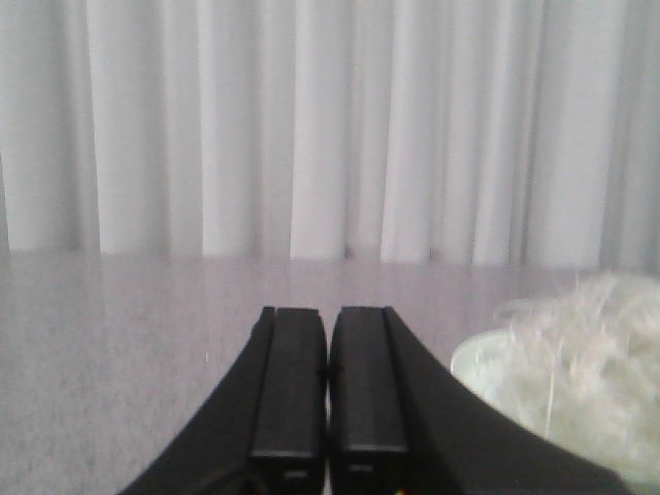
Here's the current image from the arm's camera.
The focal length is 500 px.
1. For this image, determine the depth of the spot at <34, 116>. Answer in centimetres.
72.6 centimetres
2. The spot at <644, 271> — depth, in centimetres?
74.0 centimetres
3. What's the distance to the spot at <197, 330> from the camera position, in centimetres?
48.3 centimetres
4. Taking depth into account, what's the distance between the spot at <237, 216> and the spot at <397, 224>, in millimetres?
243 millimetres
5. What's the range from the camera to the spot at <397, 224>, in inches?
29.6 inches
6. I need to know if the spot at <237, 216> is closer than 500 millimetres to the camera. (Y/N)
N
